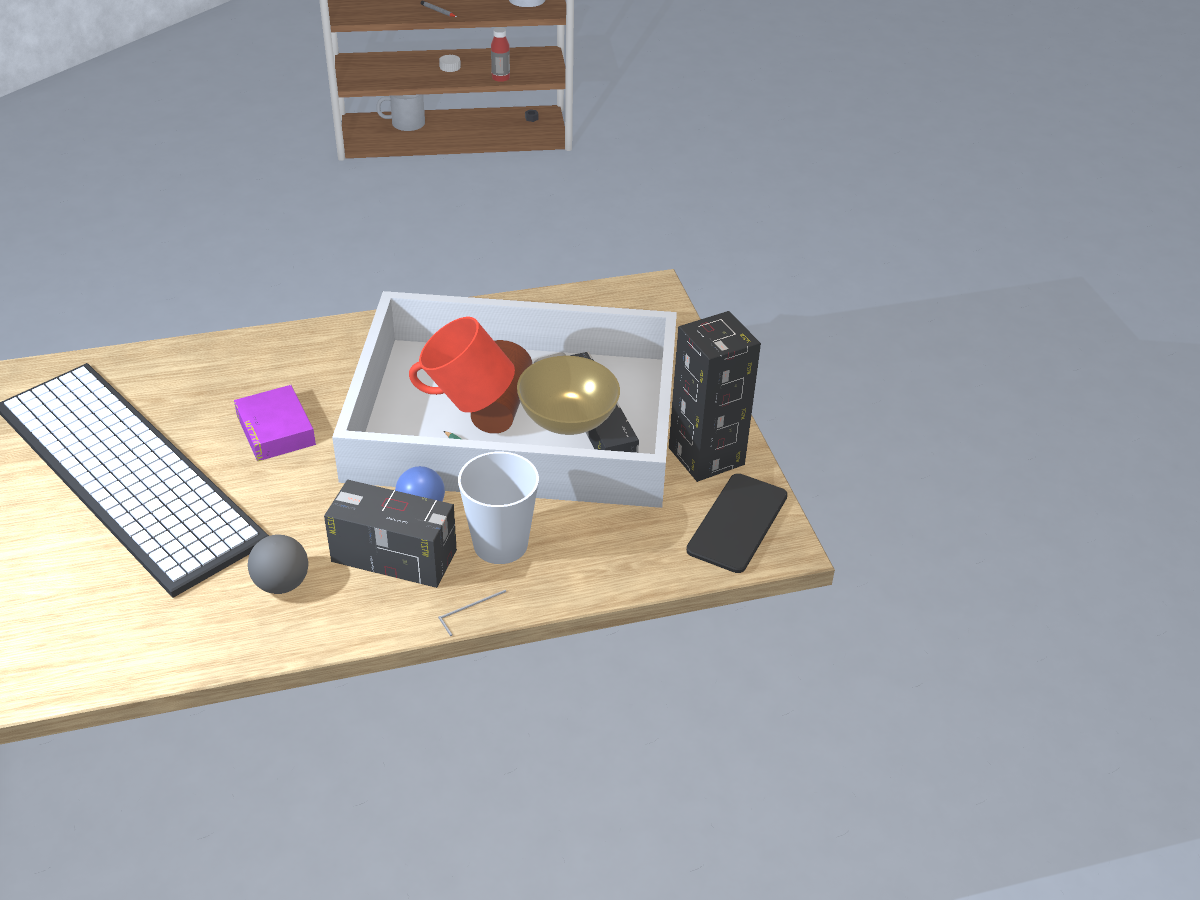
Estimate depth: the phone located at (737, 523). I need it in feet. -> 5.4 feet
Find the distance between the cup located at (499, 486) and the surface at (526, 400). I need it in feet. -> 0.5 feet
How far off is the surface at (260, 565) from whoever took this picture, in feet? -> 4.9 feet
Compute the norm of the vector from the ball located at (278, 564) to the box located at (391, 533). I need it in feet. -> 0.4 feet
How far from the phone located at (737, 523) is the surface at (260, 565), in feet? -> 1.8 feet
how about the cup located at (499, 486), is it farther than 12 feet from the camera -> no
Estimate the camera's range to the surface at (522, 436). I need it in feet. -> 5.7 feet
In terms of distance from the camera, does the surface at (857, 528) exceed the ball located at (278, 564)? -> yes
